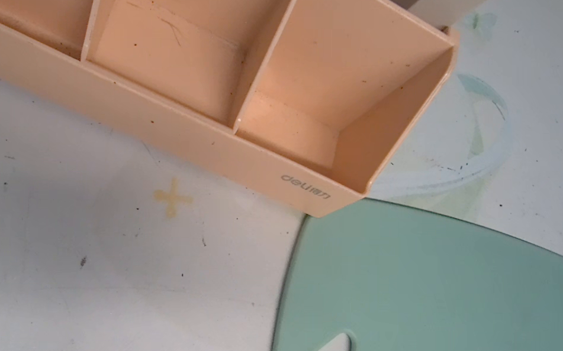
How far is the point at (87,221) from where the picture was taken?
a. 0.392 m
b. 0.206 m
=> b.
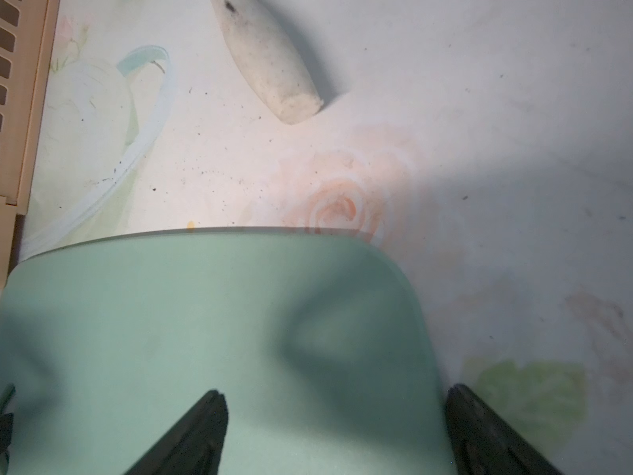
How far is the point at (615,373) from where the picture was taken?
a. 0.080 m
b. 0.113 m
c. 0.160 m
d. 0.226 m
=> a.
